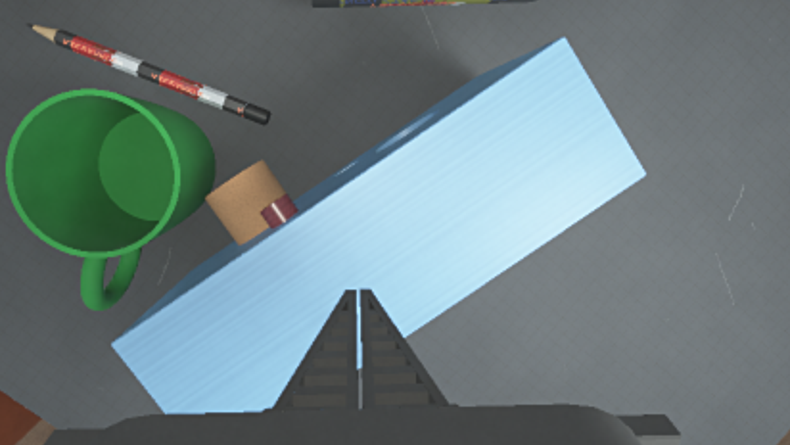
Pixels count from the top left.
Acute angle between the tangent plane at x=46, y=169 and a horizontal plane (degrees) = 89
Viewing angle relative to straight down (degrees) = 13
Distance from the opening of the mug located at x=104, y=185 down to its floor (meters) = 0.071
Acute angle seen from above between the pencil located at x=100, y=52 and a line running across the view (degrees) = 22
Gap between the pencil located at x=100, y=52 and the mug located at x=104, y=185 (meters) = 0.011
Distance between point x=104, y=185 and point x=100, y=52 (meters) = 0.077
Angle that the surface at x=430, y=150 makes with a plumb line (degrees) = 90
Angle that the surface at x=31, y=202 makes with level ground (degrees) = 89
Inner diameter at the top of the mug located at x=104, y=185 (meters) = 0.070
